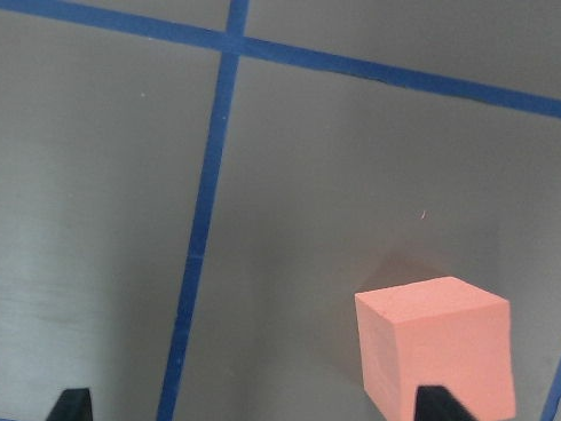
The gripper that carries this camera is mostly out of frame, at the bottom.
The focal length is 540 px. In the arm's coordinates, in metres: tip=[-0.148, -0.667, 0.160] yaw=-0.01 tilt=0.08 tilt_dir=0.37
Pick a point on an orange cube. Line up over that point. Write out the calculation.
Orange cube: at (439, 331)
Spot straight below the gripper: (219, 290)
Offset right in the image ≈ 0.105 m
Offset up in the image ≈ -0.011 m
Image right, in the arm's axes = (cos(yaw), sin(yaw)) = (cos(-0.01), sin(-0.01)) = (1.000, -0.010)
Image up, in the arm's axes = (-sin(yaw), cos(yaw)) = (0.010, 1.000)
Move = offset right × image right + offset up × image up = 0.105 × (1.000, -0.010) + (-0.011) × (0.010, 1.000) = (0.105, -0.012) m
New position = tip + move = (-0.148, -0.667) + (0.105, -0.012) = (-0.043, -0.679) m
Length of the move = √(0.105² + (-0.012)²) = 0.106 m
Lined up already (within 0.02 m)? 0.106 ≥ 0.02, so no
